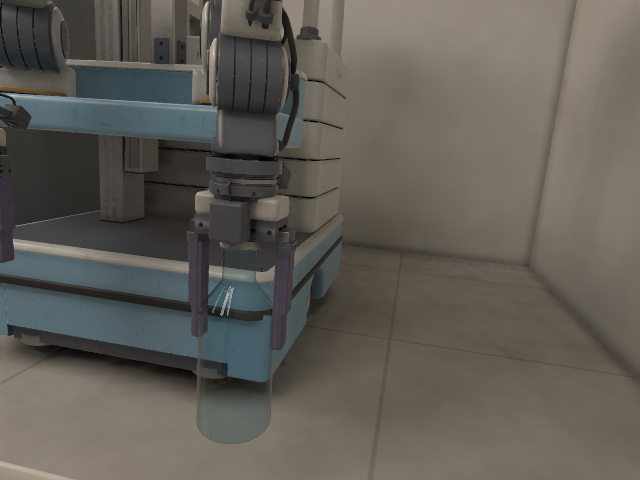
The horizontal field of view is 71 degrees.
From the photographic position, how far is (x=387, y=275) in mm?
1498

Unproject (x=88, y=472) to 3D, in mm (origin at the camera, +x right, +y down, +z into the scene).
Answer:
(-285, 286, 547)

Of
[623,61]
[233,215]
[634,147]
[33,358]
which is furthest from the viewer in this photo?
[623,61]

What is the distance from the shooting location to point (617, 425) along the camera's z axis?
28.77 inches

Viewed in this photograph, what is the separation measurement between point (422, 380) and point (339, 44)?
859 millimetres

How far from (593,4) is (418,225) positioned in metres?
0.92

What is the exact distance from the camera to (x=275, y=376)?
802 millimetres

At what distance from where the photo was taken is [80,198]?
4.124 ft

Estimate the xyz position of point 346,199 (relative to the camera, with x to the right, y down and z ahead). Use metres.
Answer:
(0.111, -0.170, 1.866)

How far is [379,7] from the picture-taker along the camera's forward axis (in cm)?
169.8

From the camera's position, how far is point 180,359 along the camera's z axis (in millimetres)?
732

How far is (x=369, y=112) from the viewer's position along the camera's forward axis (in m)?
1.78

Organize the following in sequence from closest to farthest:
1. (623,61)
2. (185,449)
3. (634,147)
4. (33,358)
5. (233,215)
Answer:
1. (233,215)
2. (185,449)
3. (33,358)
4. (634,147)
5. (623,61)

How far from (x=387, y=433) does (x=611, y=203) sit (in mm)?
856

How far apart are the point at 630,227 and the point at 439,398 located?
621mm

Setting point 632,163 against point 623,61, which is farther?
point 623,61

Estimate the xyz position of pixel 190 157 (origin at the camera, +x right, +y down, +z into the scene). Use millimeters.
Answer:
(-289, -184, 991)

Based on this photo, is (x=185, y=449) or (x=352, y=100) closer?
(x=185, y=449)

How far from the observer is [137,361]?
81.8cm

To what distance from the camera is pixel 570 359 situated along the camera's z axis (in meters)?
0.96

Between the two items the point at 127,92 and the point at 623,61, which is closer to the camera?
the point at 127,92

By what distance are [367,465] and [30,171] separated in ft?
3.36

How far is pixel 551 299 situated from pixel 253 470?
3.733 ft
